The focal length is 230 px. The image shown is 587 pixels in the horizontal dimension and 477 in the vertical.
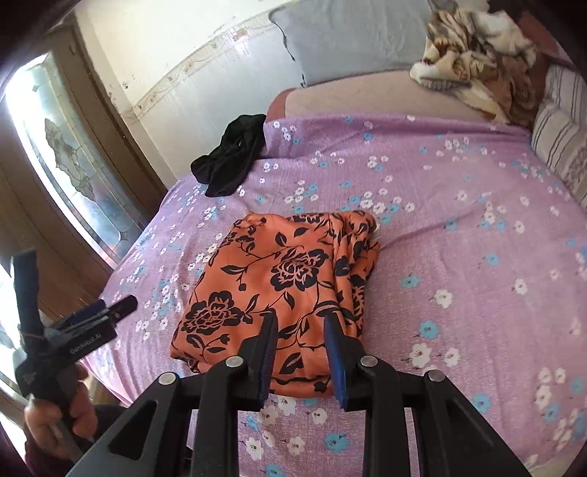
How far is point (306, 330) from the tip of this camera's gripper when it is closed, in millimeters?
73

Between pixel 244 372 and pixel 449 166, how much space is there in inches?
20.22

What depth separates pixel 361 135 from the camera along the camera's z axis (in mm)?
537

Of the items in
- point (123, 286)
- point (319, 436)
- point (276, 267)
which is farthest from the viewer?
point (123, 286)

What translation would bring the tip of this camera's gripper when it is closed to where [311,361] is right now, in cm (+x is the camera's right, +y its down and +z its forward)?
(1.0, 4.9, 4.5)

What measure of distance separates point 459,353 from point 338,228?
0.21 metres

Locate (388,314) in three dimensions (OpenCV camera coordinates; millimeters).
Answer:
(102, 62, 233)

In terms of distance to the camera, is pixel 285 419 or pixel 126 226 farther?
pixel 126 226

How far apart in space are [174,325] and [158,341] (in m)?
0.04

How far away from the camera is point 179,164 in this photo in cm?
114.0

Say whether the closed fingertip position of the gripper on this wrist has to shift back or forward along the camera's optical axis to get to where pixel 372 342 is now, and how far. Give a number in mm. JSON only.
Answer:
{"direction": "forward", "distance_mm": 87}

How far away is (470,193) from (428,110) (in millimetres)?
298

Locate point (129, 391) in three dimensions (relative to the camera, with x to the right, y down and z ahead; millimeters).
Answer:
(-303, 239, 268)

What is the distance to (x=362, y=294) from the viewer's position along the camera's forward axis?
21.9cm

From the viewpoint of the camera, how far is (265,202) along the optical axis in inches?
20.03

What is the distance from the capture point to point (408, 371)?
18.0cm

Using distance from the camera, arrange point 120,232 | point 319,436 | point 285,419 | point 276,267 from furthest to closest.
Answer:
point 120,232
point 276,267
point 285,419
point 319,436

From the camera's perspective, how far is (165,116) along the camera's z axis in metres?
0.88

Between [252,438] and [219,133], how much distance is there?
116.2 centimetres

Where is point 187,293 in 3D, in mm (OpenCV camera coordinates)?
(-203, 64, 377)

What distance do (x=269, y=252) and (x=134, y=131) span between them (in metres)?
1.30

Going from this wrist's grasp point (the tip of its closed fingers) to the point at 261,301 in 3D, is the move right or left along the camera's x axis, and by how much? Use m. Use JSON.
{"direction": "left", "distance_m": 0.043}

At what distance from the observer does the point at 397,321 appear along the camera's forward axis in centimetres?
22.3

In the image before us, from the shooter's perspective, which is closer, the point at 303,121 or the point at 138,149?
the point at 303,121

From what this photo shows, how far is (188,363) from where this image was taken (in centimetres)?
23.1

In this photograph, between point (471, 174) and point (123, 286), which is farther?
point (123, 286)

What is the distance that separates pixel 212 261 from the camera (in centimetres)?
30.4
